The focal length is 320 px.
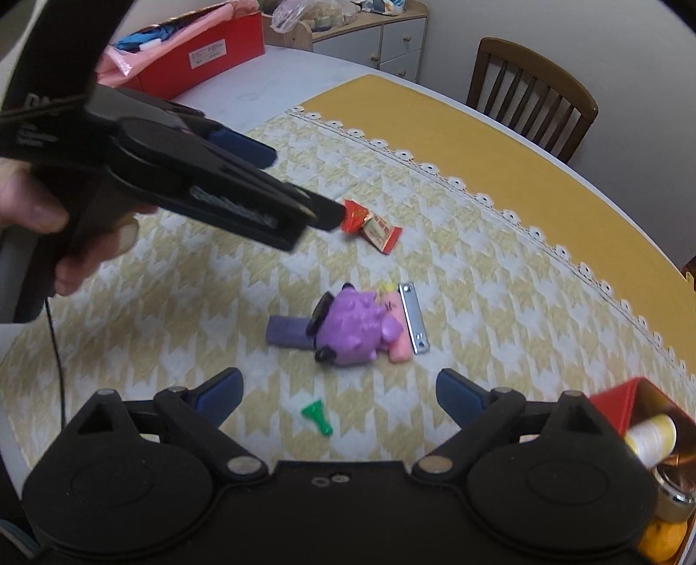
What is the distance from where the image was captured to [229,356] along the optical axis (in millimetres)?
229

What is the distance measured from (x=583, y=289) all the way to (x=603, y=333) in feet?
0.17

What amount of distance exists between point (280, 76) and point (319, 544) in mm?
597

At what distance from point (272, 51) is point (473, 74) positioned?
2.351 feet

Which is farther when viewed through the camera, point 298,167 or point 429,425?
point 298,167

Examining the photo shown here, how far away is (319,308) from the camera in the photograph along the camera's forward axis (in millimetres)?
216

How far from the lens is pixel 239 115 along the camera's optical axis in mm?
390

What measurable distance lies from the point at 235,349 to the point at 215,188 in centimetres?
15.4

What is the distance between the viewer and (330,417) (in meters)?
0.21

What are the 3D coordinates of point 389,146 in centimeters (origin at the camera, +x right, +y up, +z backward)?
(5.7, 17.6, -34.8)

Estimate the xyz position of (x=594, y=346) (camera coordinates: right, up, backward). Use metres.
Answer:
(0.239, -0.047, -0.235)

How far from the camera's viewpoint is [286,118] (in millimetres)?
377

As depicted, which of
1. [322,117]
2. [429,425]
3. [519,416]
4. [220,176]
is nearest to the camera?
[519,416]

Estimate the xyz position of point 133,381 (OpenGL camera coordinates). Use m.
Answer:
(-0.165, -0.068, -0.213)

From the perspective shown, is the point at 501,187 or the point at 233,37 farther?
the point at 233,37

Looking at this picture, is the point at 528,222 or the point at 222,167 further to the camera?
the point at 528,222

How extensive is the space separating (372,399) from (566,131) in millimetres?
957

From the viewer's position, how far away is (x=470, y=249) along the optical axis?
0.920 ft

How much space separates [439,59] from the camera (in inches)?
34.42

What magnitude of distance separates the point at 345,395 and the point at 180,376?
0.12 metres

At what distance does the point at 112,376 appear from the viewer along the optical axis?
21.3 cm

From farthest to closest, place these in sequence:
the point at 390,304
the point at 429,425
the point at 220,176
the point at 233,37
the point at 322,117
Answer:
the point at 233,37 → the point at 322,117 → the point at 390,304 → the point at 429,425 → the point at 220,176

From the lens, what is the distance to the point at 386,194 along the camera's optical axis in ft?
1.01
